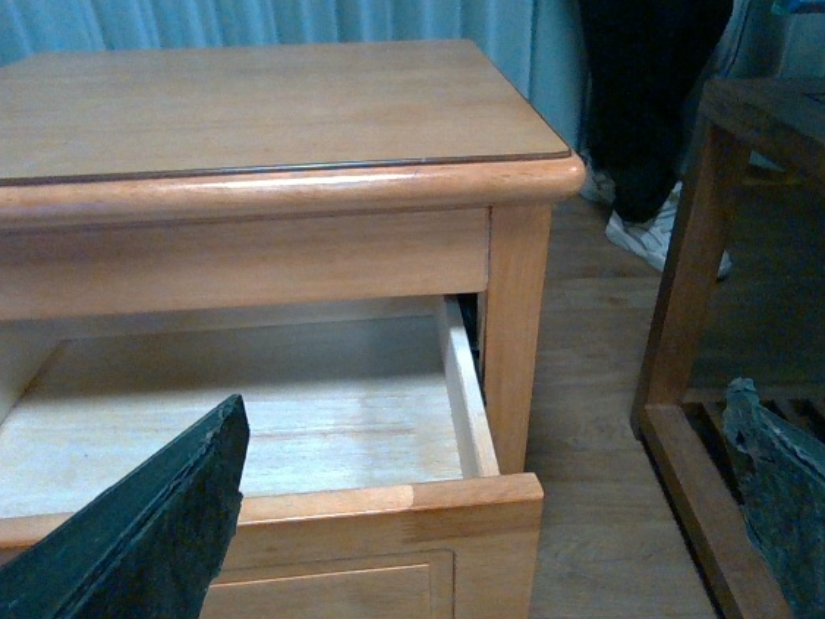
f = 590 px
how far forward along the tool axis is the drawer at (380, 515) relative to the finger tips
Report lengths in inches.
Roughly 3.1 in.

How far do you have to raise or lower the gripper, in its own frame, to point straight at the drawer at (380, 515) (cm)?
Move the gripper 12.9 cm down.

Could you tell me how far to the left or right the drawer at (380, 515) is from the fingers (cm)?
Something like 2.8 cm to the left.

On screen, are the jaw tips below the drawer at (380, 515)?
No.

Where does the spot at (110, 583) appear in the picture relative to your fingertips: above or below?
In the picture, the spot at (110, 583) is below the fingertips.

